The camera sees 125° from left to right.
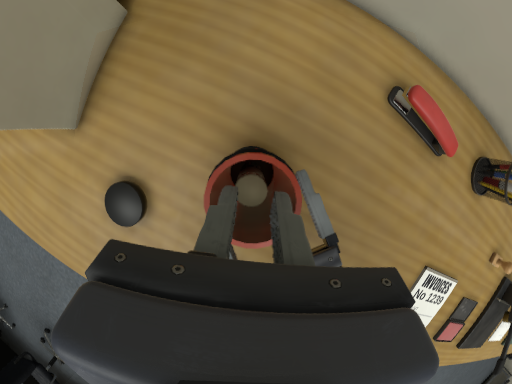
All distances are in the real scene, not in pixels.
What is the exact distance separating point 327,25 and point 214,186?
0.303 meters

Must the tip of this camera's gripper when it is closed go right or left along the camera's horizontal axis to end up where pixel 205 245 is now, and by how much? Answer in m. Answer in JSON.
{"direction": "left", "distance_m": 0.021}

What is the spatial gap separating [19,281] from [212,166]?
2.714 meters

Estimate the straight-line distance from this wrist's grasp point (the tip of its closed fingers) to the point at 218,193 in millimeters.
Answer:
51

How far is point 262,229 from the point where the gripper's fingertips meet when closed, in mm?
36

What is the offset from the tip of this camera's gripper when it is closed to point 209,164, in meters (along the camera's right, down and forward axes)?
(-0.064, -0.045, 0.158)

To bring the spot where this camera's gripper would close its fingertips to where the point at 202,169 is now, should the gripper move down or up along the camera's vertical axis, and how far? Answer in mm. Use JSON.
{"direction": "up", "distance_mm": 38}

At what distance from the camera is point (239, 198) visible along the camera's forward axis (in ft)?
0.642

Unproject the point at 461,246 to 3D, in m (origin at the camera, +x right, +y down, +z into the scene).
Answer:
(0.451, 0.120, 0.367)

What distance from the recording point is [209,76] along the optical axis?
0.971ft

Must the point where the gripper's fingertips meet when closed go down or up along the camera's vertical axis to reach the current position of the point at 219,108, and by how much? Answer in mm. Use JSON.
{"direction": "up", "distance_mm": 121}

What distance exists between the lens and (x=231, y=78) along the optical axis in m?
0.298

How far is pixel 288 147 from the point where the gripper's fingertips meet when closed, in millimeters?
176

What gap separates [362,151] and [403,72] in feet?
0.522

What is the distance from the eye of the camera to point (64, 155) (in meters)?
0.311

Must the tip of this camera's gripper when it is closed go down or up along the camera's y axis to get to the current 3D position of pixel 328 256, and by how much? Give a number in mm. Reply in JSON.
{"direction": "down", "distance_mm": 56}

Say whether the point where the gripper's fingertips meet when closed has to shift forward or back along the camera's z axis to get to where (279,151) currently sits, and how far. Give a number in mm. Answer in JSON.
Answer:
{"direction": "forward", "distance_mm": 157}

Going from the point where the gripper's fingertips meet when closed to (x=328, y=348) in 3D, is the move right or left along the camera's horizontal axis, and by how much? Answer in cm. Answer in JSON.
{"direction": "right", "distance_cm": 1.9}

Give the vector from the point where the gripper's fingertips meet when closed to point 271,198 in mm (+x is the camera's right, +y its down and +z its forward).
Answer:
(18, 1, 97)

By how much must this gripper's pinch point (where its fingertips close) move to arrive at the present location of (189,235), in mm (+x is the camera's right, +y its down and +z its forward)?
(-100, 60, 180)
